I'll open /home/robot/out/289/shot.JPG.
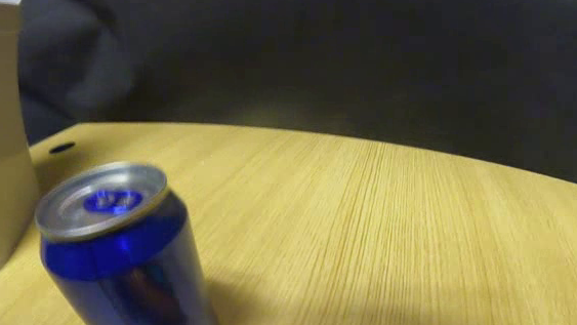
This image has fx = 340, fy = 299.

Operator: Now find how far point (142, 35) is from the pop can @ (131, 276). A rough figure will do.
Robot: Approximately 49 cm
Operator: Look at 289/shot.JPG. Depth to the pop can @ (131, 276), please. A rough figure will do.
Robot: Approximately 9 cm
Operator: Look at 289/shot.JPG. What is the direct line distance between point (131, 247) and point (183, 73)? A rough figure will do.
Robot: Approximately 45 cm
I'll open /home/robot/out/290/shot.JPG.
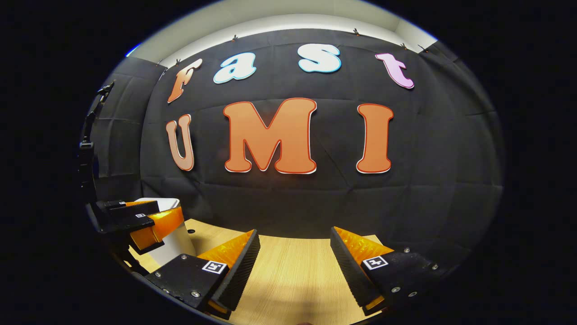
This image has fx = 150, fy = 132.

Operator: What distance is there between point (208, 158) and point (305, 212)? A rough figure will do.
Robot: Approximately 49 cm
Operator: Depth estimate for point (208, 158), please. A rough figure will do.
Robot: Approximately 57 cm
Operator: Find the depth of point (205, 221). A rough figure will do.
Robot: Approximately 67 cm
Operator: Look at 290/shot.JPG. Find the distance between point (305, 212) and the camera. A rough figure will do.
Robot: Approximately 56 cm
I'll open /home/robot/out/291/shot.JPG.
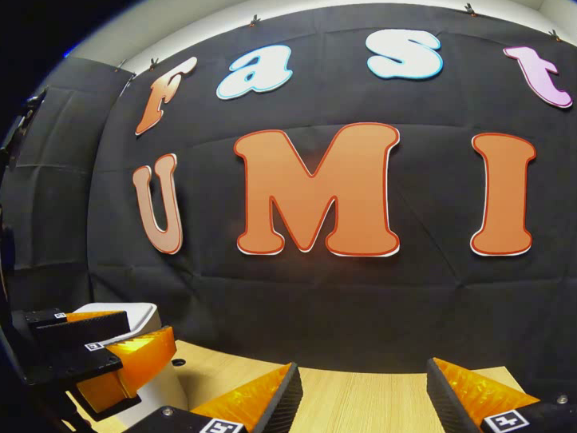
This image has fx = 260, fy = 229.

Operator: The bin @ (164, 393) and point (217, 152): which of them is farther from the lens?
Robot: Point (217, 152)
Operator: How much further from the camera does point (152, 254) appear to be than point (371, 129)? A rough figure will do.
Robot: Approximately 25 cm
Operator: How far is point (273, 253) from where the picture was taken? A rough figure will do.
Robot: Approximately 56 cm
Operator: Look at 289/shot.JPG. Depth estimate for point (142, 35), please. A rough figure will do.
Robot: Approximately 45 cm
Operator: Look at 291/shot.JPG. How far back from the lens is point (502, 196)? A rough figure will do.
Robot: Approximately 38 cm
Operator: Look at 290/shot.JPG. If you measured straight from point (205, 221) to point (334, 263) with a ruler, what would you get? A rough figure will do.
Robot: Approximately 71 cm
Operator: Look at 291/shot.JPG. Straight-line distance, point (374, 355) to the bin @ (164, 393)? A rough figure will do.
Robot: Approximately 50 cm
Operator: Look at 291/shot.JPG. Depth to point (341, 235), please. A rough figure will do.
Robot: Approximately 50 cm
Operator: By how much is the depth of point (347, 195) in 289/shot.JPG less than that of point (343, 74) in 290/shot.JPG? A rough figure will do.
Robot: 13 cm
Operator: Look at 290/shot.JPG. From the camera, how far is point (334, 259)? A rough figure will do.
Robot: Approximately 45 cm
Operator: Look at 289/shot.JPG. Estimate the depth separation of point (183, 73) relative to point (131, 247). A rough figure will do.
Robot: Approximately 39 cm
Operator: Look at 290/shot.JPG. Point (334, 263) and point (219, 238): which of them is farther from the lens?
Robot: Point (219, 238)
